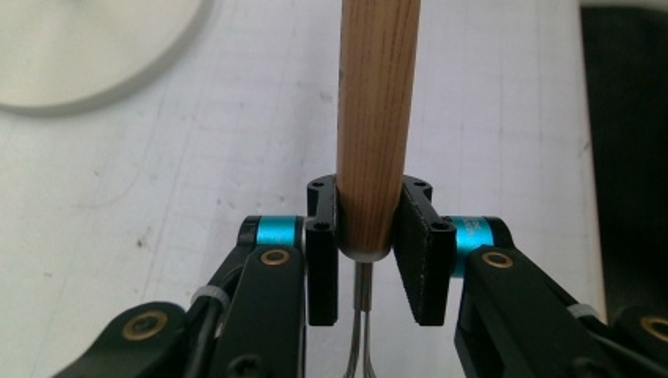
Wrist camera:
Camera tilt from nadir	18°
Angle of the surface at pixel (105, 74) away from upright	89°
